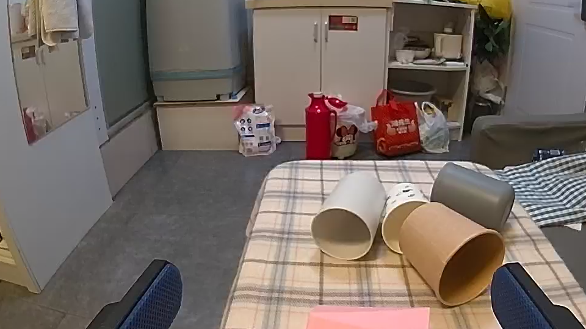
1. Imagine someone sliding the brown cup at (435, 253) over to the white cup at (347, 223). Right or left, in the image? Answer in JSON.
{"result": "left"}
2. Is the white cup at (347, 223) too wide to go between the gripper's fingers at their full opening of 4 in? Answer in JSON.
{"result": false}
